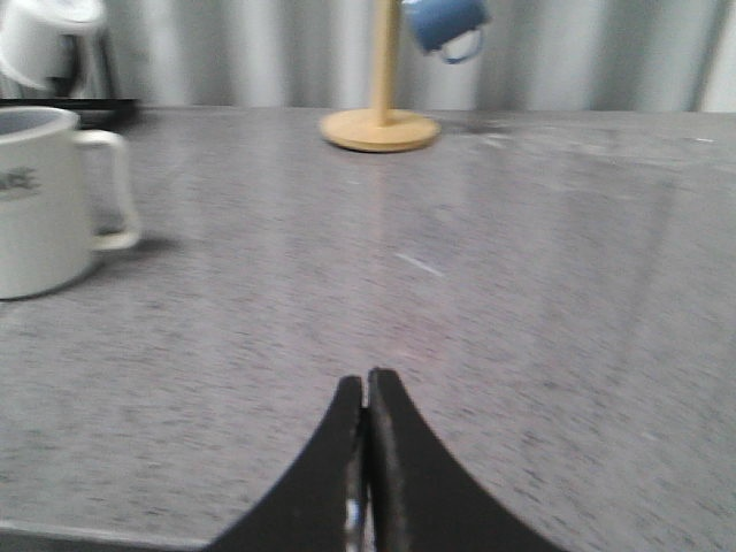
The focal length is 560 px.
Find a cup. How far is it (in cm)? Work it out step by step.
Position in the image: (50, 244)
Edges: (70, 112), (70, 281)
Size in the image = 281 - 112 = 169 px
True size: about 10.1 cm
Depth = focal length * true size / size in the image = 560 * 10.1 / 169 = 33.5 cm
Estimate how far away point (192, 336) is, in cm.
30.2
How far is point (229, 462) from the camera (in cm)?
22.7
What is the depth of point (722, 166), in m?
0.535
